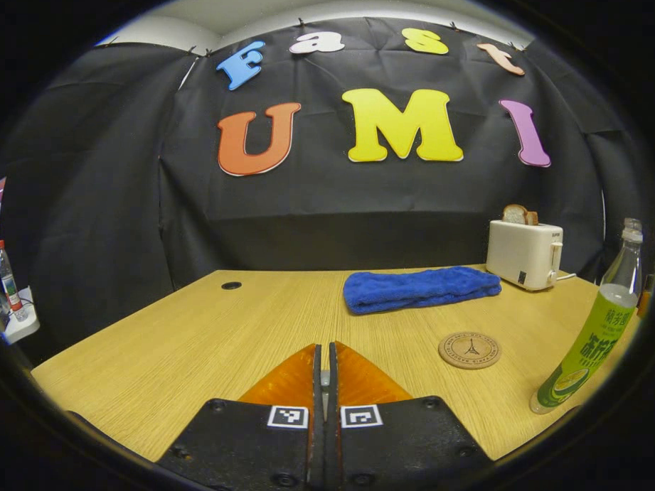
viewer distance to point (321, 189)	63 centimeters
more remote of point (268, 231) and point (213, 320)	point (268, 231)
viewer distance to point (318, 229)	64 centimeters
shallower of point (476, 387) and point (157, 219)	point (476, 387)
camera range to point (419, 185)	58 centimeters
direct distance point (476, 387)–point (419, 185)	56 centimeters
